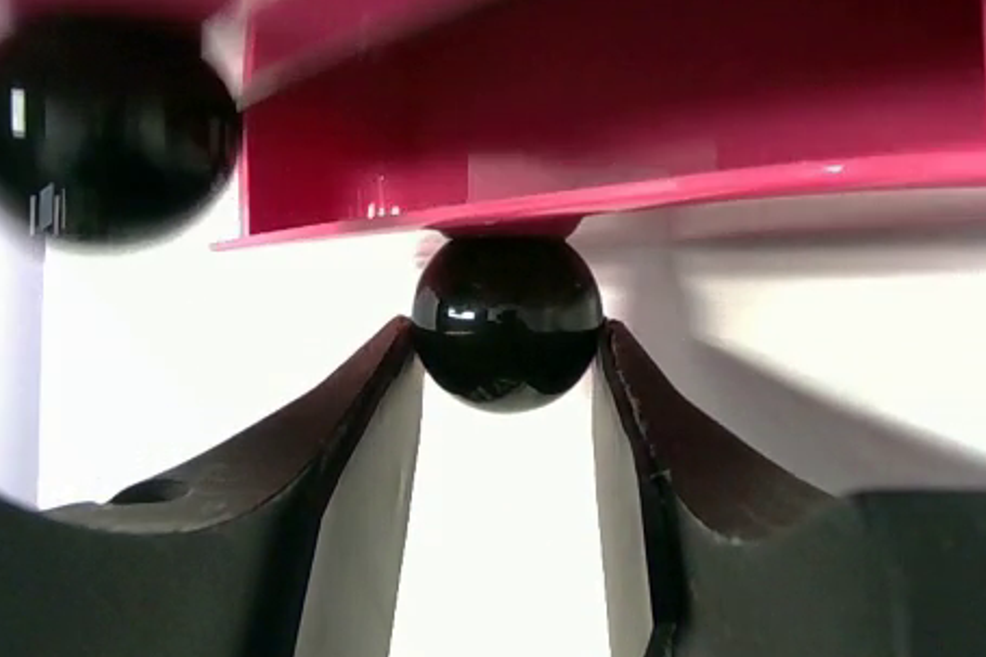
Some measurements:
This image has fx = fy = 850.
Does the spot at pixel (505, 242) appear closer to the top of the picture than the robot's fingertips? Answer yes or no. Yes
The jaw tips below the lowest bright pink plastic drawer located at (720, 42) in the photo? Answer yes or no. Yes
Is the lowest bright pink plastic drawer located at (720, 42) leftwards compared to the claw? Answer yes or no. No
